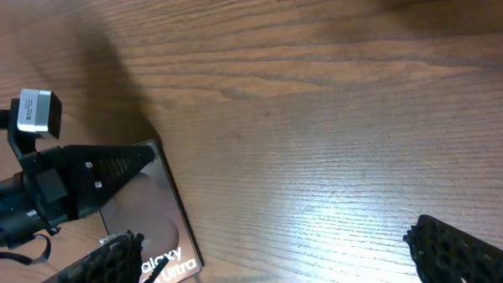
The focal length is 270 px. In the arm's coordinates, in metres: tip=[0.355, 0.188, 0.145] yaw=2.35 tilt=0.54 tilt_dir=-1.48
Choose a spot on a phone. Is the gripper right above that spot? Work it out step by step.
Phone: at (143, 210)
Spot straight below the gripper: (341, 175)
Gap right in the image ≈ -0.213 m
Gap up in the image ≈ -0.054 m
Image right, in the arm's axes = (cos(yaw), sin(yaw)) = (cos(2.35), sin(2.35)) = (-0.703, 0.711)
Image up, in the arm's axes = (-sin(yaw), cos(yaw)) = (-0.711, -0.703)
Move = gap right × image right + gap up × image up = -0.213 × (-0.703, 0.711) + (-0.054) × (-0.711, -0.703) = (0.188, -0.113) m
New position = tip + move = (0.355, 0.188) + (0.188, -0.113) = (0.543, 0.075) m
Length of the move = √(0.188² + (-0.113)²) = 0.219 m
Lined up (within 0.02 m)? 0.219 ≥ 0.02, so no
